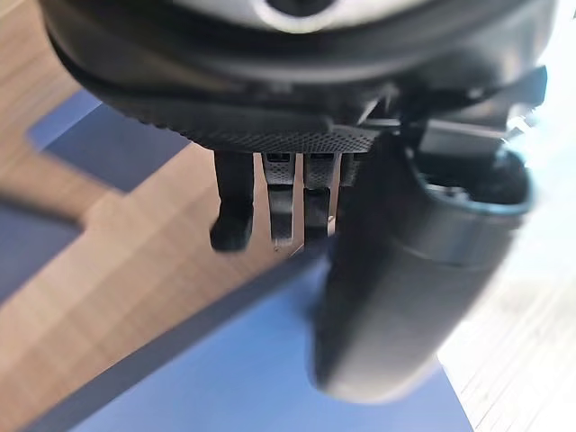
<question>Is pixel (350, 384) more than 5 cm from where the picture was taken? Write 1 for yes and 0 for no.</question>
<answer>1</answer>
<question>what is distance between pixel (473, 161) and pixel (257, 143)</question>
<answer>I get 5.9 cm.</answer>
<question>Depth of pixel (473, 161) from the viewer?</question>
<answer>5.0 cm, roughly.</answer>
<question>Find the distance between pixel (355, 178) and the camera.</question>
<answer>Close to 6.1 cm.</answer>
